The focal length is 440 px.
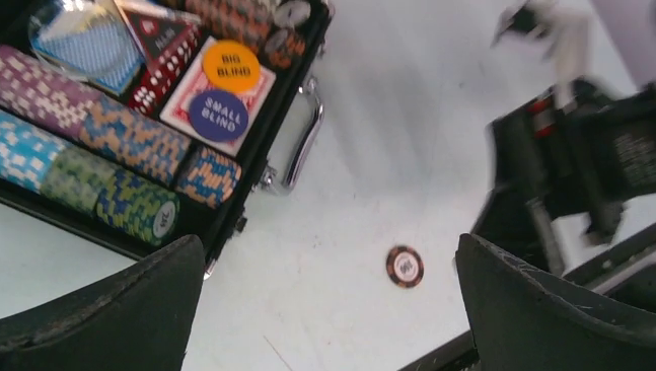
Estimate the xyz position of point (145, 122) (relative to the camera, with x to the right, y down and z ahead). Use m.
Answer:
(-0.130, -0.045, 0.311)

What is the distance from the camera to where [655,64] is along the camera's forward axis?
68.2 cm

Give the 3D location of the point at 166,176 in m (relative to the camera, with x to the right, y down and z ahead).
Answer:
(-0.116, -0.006, 0.313)

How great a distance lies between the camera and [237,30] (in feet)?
1.233

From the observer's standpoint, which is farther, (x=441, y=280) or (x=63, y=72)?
(x=441, y=280)

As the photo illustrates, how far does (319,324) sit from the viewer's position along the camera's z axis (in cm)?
36.1

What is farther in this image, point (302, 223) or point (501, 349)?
point (302, 223)

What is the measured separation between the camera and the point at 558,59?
255 mm

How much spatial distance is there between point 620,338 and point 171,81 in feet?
1.159

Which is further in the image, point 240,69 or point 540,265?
point 240,69

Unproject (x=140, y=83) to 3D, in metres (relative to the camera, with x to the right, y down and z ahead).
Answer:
(-0.147, -0.080, 0.345)

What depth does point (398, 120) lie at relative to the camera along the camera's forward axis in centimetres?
46.5

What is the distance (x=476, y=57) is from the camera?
54.9cm

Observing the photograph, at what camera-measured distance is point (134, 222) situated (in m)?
0.292

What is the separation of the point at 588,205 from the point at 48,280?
1.149ft

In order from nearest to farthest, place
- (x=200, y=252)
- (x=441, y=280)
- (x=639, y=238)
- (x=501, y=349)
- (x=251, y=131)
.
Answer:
(x=501, y=349), (x=200, y=252), (x=251, y=131), (x=441, y=280), (x=639, y=238)

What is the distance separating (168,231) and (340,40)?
0.899 ft

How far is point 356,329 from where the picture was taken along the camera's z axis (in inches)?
14.66

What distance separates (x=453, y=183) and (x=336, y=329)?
20.6 centimetres

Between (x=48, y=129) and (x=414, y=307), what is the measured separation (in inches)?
12.87

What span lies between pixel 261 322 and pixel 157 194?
128mm

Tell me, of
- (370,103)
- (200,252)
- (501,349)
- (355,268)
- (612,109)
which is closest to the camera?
(501,349)

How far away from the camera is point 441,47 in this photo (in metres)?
0.530
